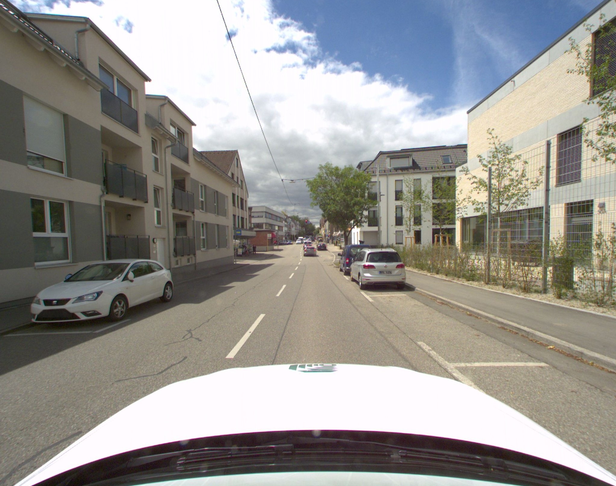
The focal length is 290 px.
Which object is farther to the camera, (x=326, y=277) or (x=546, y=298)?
(x=326, y=277)

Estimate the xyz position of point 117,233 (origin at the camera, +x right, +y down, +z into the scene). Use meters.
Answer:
(-9.42, -0.44, 14.49)

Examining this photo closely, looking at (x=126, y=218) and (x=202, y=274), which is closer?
(x=126, y=218)

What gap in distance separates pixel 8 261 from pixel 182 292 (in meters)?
4.86

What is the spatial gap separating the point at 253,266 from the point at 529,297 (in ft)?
69.7

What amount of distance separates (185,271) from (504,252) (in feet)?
56.7

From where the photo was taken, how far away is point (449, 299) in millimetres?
8154

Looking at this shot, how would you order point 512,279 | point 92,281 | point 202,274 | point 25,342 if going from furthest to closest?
point 202,274 > point 512,279 > point 92,281 > point 25,342

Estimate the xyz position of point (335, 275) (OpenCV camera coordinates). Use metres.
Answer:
(1.55, 1.86, 16.73)

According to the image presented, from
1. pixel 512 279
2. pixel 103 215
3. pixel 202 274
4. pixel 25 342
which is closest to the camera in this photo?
pixel 25 342

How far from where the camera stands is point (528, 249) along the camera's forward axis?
813cm

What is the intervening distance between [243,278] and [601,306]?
13.9 meters

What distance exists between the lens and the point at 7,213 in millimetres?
7946

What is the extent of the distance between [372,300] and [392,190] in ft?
91.5

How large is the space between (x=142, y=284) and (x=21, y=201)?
14.2 feet

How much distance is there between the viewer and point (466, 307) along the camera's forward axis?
7.10m

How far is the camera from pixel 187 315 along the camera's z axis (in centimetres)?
704

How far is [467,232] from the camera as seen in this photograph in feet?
80.9

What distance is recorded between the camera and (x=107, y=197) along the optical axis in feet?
38.9

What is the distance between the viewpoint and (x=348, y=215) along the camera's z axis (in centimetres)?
2255

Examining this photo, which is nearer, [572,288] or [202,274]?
[572,288]

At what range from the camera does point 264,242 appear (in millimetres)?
60399

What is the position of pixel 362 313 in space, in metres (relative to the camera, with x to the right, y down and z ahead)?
(1.34, 1.72, 7.13)
